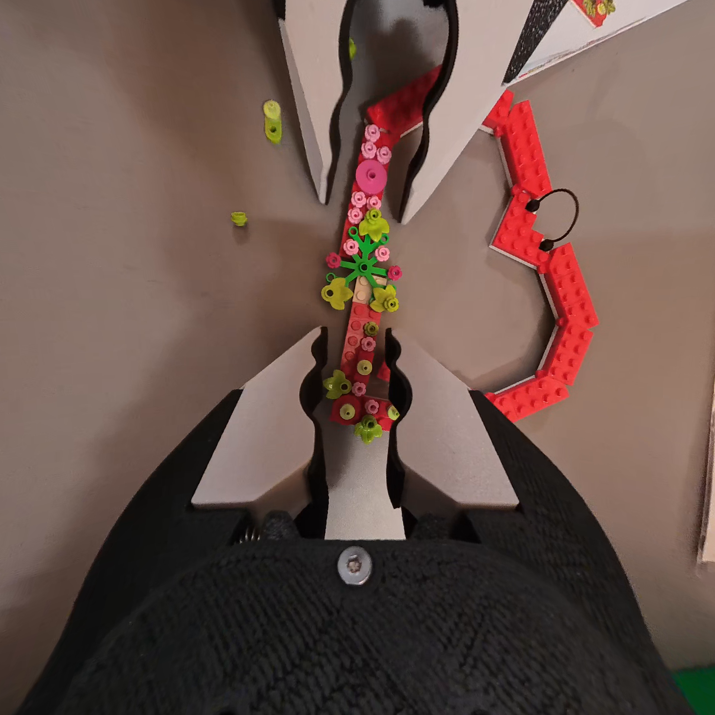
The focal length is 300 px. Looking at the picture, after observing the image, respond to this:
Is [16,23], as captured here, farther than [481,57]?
Yes

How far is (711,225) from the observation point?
18.7cm

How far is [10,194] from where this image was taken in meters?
0.14

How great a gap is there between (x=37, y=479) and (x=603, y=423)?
0.32 meters

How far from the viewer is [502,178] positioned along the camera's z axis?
0.17 m

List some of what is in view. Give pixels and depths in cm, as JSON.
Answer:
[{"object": "booklet", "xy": [580, 42], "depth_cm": 16.6}]

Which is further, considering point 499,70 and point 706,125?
point 706,125

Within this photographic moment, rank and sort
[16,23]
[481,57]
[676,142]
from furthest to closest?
[676,142], [16,23], [481,57]

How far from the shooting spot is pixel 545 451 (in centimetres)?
18.5

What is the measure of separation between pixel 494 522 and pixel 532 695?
25mm

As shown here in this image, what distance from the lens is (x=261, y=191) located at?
0.500ft

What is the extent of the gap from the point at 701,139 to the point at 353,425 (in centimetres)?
27.1

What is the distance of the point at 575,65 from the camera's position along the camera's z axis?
0.17 m

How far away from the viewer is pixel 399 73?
15.6 cm

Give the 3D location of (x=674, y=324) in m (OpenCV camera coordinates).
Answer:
(0.200, -0.021, 0.189)

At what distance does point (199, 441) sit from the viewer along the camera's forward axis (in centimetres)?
7.8

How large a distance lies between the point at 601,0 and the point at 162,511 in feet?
1.01

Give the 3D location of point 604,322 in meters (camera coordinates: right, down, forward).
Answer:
(0.151, -0.021, 0.183)
